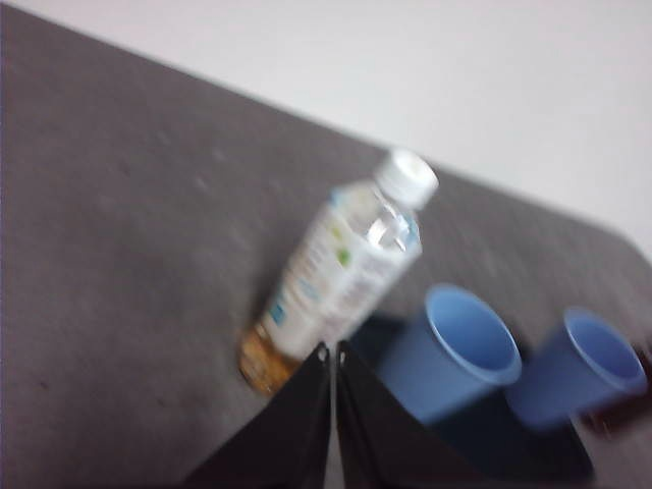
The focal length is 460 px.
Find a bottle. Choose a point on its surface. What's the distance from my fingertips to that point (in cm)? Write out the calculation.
Where the fingertips would meet: pixel (337, 356), depth ≈ 12.3 cm
Bottle: pixel (361, 241), depth ≈ 27.0 cm
Forward = object depth − fingertip depth = 27.0 − 12.3 = 14.7 cm
Right of the fingertips ≈ 1.5 cm
Down from the fingertips ≈ -3.1 cm
Distance = √(forward² + right² + down²) = √(14.7² + 1.5² + (-3.1)²) = 15.1 cm
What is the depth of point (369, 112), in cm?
78.1
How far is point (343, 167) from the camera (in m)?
0.713
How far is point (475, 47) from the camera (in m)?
0.728
